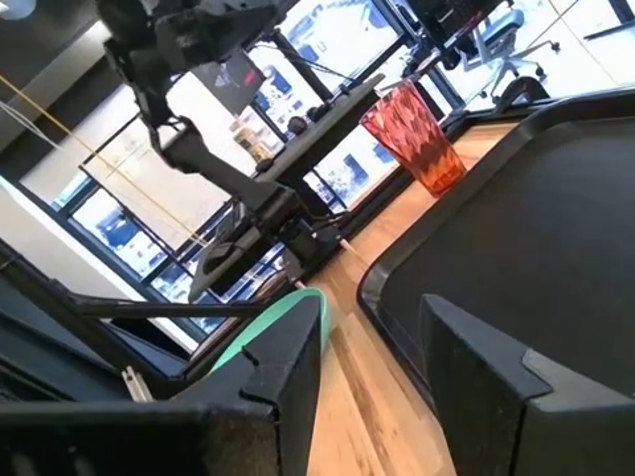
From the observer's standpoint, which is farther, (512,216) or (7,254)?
(7,254)

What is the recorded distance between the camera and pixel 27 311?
2772 mm

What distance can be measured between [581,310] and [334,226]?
52.7 centimetres

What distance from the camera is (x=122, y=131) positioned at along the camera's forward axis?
10.443 ft

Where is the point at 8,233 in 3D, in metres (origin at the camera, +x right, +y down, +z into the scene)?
(-2.212, -0.033, 3.135)

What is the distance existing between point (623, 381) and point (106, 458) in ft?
0.943

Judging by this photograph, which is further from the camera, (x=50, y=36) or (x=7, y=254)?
(x=50, y=36)

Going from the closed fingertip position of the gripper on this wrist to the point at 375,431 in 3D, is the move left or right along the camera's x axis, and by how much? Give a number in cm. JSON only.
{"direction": "right", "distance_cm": 3.4}

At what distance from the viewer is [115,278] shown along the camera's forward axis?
3.484 metres

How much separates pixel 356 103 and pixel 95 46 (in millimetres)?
2791

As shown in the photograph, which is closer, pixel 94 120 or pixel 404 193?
pixel 404 193

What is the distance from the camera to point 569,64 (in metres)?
3.145

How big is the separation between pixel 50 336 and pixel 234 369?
3199 mm

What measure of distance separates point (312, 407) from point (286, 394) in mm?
31

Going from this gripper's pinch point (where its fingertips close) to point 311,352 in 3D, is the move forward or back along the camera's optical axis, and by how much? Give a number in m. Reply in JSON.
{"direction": "back", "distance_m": 0.028}

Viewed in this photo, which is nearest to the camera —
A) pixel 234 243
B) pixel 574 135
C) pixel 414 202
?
pixel 574 135

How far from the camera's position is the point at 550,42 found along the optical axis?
338.4 centimetres

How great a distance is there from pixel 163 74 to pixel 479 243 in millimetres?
462

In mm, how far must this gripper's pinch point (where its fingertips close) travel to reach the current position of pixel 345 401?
348

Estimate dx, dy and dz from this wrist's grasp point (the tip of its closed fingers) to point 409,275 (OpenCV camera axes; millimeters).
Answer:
(97, 27, 409)

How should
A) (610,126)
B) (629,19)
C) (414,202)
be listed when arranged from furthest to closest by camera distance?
(629,19) → (414,202) → (610,126)

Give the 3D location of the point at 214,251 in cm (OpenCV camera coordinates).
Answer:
(-28.6, 3.9, 121.8)

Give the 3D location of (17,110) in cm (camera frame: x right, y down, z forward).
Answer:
(-215.7, -92.0, 315.3)

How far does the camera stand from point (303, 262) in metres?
0.784

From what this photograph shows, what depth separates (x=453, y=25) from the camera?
92.96 inches

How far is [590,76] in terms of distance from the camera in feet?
8.914

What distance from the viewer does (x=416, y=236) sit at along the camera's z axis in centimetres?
56.1
